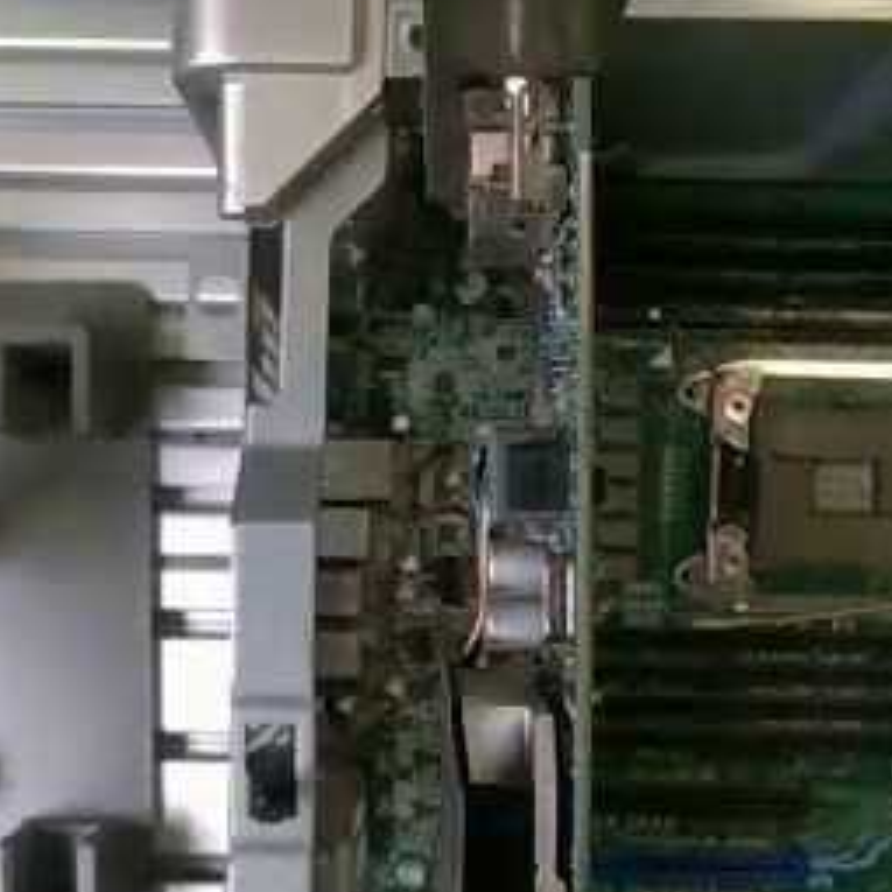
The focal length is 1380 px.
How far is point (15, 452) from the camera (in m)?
0.436
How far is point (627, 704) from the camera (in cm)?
41.9
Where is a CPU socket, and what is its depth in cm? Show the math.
Position in the image: (851, 473)
Edge pixels: (841, 362), (841, 599)
Size in pixels = 599 − 362 = 237 px
Real size ≈ 7.2 cm
Depth = focal length × real size / size in pixels = 1380 × 7.2 / 237 = 41.9 cm
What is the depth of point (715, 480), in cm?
41.4
